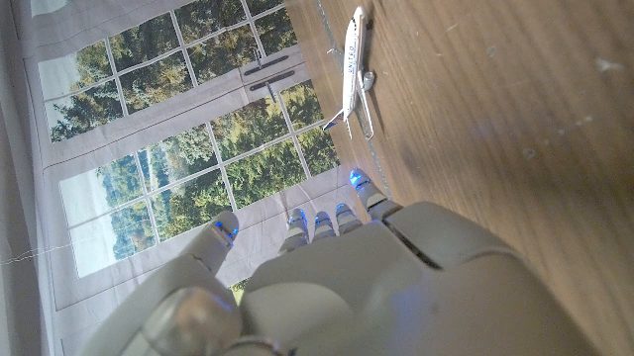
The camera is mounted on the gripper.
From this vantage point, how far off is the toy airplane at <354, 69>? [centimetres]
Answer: 21.6 centimetres.
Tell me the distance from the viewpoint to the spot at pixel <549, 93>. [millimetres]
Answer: 83 millimetres.
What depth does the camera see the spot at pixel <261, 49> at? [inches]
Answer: 23.3 inches.
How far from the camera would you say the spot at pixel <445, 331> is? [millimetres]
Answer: 46 millimetres.
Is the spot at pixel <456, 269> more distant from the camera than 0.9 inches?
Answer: Yes.
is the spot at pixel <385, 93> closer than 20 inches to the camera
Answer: Yes.
